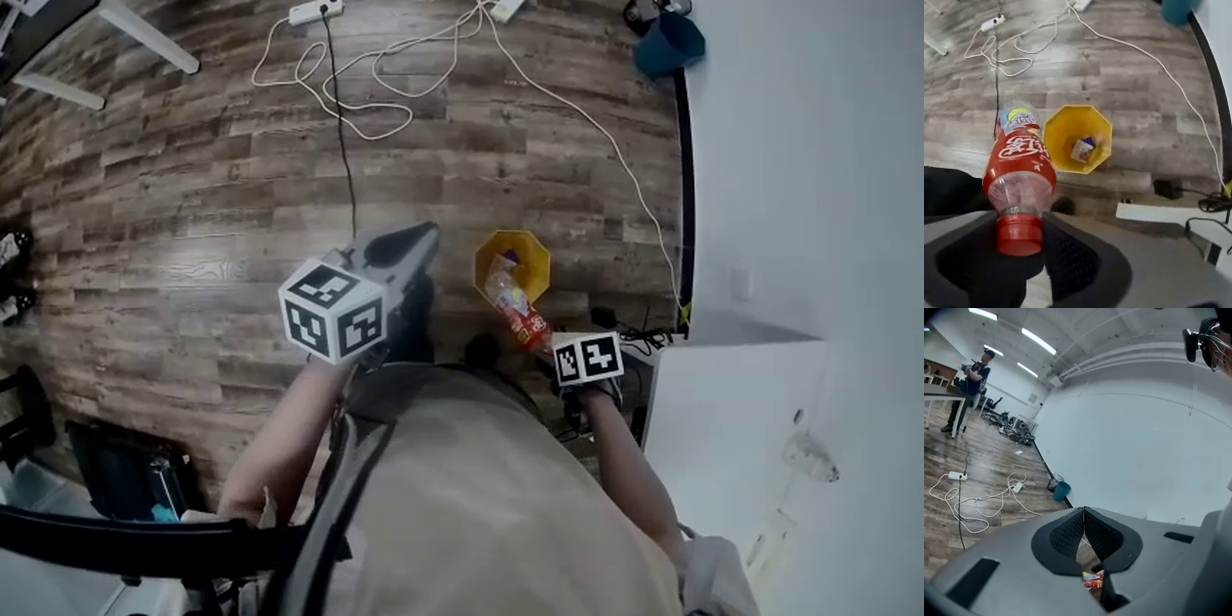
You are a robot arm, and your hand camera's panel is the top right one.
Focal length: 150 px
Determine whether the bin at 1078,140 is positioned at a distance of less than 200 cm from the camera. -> yes
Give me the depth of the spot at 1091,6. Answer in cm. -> About 97.4 cm from the camera.
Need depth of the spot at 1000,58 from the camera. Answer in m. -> The camera is 0.943 m from the spot at 1000,58.
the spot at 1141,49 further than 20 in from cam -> yes
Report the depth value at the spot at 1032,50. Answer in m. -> Looks like 0.936 m.
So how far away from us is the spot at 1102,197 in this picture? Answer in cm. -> Estimated at 79.9 cm.
